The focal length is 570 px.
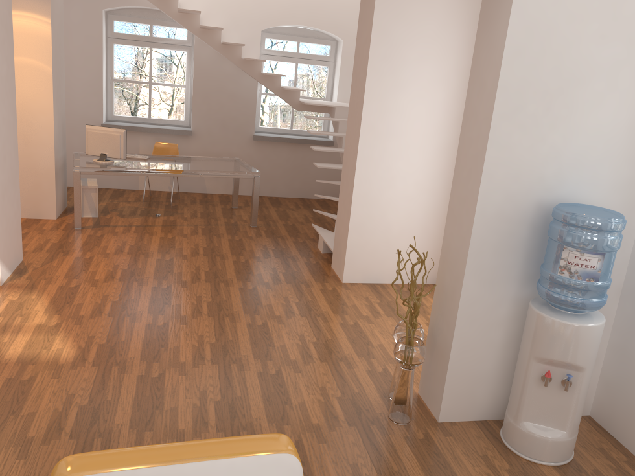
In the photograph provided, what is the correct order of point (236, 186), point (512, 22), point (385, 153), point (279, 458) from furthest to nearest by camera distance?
point (236, 186)
point (385, 153)
point (512, 22)
point (279, 458)

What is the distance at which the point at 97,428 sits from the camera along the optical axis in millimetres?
3287

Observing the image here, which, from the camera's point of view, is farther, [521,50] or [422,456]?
[422,456]

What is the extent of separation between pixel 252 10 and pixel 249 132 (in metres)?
1.83

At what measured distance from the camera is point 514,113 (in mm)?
3159

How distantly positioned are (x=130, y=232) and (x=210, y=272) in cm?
163

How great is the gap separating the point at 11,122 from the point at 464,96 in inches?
166

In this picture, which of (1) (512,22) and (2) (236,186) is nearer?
(1) (512,22)

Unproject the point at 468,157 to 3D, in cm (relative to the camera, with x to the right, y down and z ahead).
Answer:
(89, -48, 338)

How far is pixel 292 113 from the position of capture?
9602 millimetres

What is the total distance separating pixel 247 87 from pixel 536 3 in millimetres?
6502

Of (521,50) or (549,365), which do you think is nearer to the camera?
(521,50)

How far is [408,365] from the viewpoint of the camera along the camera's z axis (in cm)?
347

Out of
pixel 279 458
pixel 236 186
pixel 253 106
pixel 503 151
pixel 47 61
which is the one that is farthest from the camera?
pixel 253 106

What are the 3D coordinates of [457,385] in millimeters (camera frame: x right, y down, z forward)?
(883, 930, 3617)

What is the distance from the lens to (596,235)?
3000 mm

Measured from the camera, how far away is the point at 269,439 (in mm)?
2272

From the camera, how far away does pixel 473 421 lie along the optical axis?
3.72 meters

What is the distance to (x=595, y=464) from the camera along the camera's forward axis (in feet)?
11.2

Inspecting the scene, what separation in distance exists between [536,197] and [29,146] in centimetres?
590

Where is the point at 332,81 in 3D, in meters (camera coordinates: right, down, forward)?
(0.24, -2.62, 9.60)

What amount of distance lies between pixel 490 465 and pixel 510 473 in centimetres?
11

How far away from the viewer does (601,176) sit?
11.1 ft
